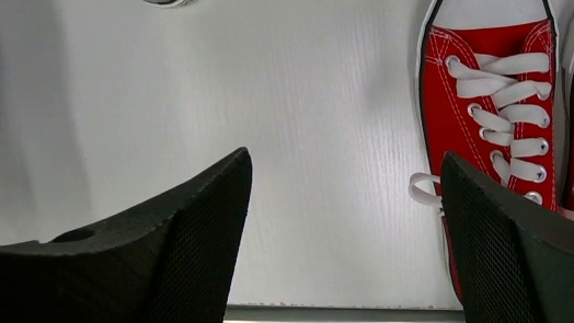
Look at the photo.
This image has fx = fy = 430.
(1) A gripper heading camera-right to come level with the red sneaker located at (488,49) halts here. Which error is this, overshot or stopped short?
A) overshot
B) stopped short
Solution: B)
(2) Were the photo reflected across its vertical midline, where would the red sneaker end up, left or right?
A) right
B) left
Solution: B)
